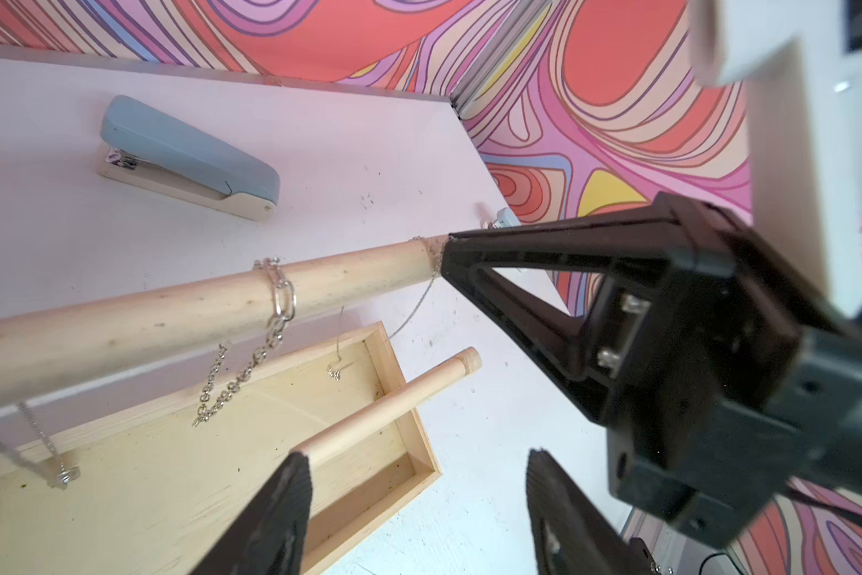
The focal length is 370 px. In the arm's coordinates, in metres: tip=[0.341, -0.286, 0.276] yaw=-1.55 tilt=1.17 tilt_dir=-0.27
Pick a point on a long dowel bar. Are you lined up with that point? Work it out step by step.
Long dowel bar: at (116, 328)
Where the gripper would land if it went straight down: (221, 516)
Error right in the picture ≈ -0.074 m
Error up in the picture ≈ 0.026 m
Picture right, in the arm's axes = (cos(yaw), sin(yaw)) = (cos(-1.55), sin(-1.55)) = (0.021, -1.000)
Picture up, in the arm's axes = (-sin(yaw), cos(yaw)) = (1.000, 0.021)
Move = error right × picture right + error up × picture up = -0.074 × (0.021, -1.000) + 0.026 × (1.000, 0.021) = (0.024, 0.075) m
Target = tip + move = (0.341, -0.286) + (0.024, 0.075) = (0.365, -0.211) m
Length of the move = √(0.024² + 0.075²) = 0.079 m
Lined up (within 0.02 m)? 0.079 ≥ 0.02, so no
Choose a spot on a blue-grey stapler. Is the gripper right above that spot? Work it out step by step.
Blue-grey stapler: at (190, 160)
Where the gripper would land if it went straight down: (221, 516)
Error right in the picture ≈ -0.104 m
Error up in the picture ≈ 0.247 m
Picture right, in the arm's axes = (cos(yaw), sin(yaw)) = (cos(-1.55), sin(-1.55)) = (0.021, -1.000)
Picture up, in the arm's axes = (-sin(yaw), cos(yaw)) = (1.000, 0.021)
Move = error right × picture right + error up × picture up = -0.104 × (0.021, -1.000) + 0.247 × (1.000, 0.021) = (0.245, 0.109) m
Target = tip + move = (0.341, -0.286) + (0.245, 0.109) = (0.586, -0.177) m
Length of the move = √(0.245² + 0.109²) = 0.268 m
Lined up (within 0.02 m)? 0.268 ≥ 0.02, so no
